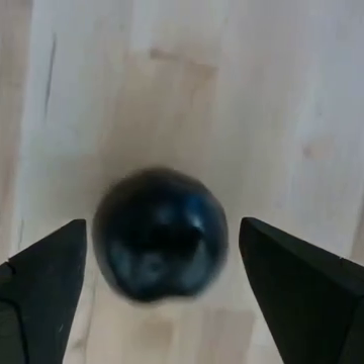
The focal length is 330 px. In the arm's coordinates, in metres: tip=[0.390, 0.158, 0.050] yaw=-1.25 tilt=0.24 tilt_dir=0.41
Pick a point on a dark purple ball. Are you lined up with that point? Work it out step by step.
Dark purple ball: pixel (161, 234)
Going straight down, the gripper lands at: (167, 224)
Error right in the picture ≈ -0.003 m
Error up in the picture ≈ -0.004 m
Picture right, in the arm's axes = (cos(yaw), sin(yaw)) = (cos(-1.25), sin(-1.25)) = (0.315, -0.949)
Picture up, in the arm's axes = (-sin(yaw), cos(yaw)) = (0.949, 0.315)
Move = error right × picture right + error up × picture up = -0.003 × (0.315, -0.949) + (-0.004) × (0.949, 0.315) = (-0.005, 0.002) m
New position = tip + move = (0.390, 0.158) + (-0.005, 0.002) = (0.385, 0.160) m
Distance to move = √((-0.005)² + 0.002²) = 0.005 m
Lined up (within 0.02 m)? 0.005 < 0.02, so yes
